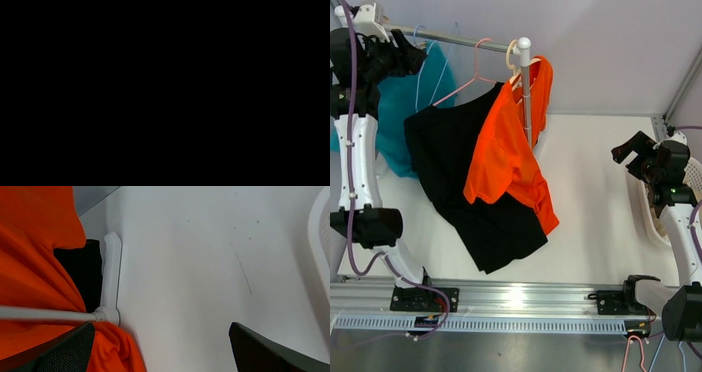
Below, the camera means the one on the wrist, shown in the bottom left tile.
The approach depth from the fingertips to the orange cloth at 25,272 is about 0.169 m.
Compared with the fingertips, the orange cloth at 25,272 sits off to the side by 0.209 m left.
